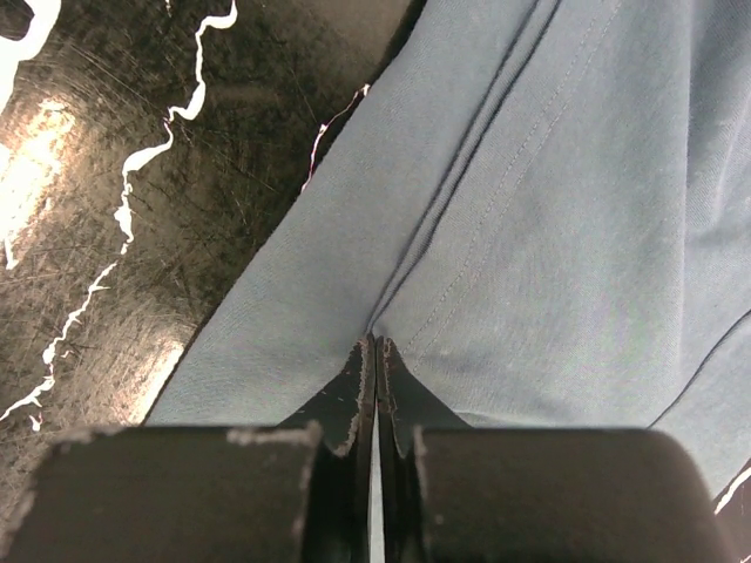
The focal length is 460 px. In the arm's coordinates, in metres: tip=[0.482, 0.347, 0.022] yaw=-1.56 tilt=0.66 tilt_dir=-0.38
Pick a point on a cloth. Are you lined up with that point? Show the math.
Cloth: pixel (525, 211)
Spot straight below the gripper: (372, 343)
Offset right in the picture: about 0.050 m
Offset up in the picture: about 0.042 m
Picture right, in the arm's axes = (cos(yaw), sin(yaw)) = (cos(-1.56), sin(-1.56)) = (0.011, -1.000)
Picture up, in the arm's axes = (-sin(yaw), cos(yaw)) = (1.000, 0.011)
Move = offset right * picture right + offset up * picture up = 0.050 * (0.011, -1.000) + 0.042 * (1.000, 0.011) = (0.043, -0.050) m
Target = tip + move = (0.482, 0.347) + (0.043, -0.050) = (0.525, 0.297) m
Distance to move = sqrt(0.043^2 + (-0.050)^2) = 0.066 m
Lined up (within 0.02 m)? 0.066 >= 0.02, so no
